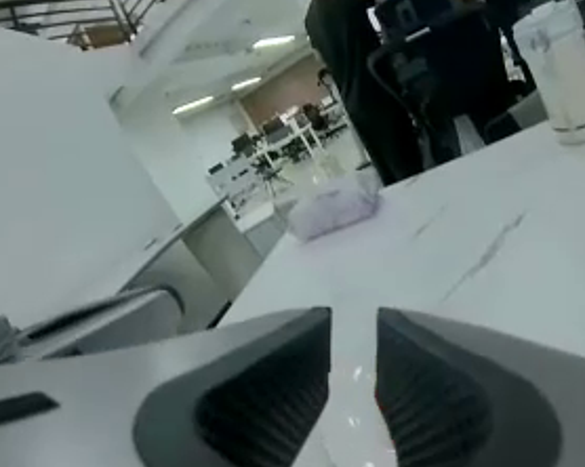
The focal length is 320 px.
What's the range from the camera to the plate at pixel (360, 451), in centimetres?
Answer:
Approx. 21.7 centimetres
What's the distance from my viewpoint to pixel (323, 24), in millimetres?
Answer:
Approx. 1279 millimetres
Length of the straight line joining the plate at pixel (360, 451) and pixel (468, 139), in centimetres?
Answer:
Approx. 117.7 centimetres
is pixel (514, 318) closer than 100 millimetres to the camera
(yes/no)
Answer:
No
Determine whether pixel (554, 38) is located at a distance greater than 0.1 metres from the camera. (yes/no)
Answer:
Yes
